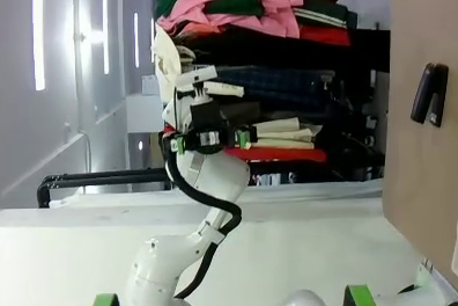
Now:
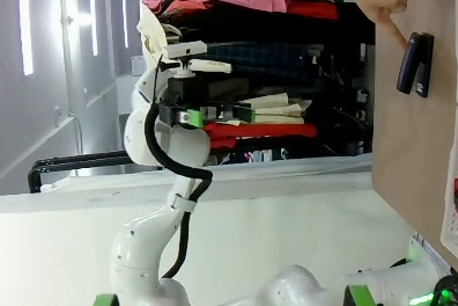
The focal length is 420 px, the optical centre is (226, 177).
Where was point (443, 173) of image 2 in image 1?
[455, 202]
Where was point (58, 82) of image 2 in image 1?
[69, 99]
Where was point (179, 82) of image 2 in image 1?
[199, 107]
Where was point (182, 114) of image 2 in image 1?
[201, 136]
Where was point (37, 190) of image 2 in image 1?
[46, 206]
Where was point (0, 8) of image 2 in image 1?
[14, 22]
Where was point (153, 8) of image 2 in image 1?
[168, 30]
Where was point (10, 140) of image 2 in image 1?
[20, 155]
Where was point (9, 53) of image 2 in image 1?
[22, 68]
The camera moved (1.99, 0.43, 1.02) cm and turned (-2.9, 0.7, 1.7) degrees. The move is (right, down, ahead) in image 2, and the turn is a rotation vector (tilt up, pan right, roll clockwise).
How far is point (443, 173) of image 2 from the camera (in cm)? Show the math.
Match in image 1: (455, 202)
Lens distortion: too large to triangulate
Depth ~ 68.2 cm
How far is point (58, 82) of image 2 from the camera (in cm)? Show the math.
Match in image 1: (69, 99)
Lens distortion: too large to triangulate
Depth ~ 344.2 cm
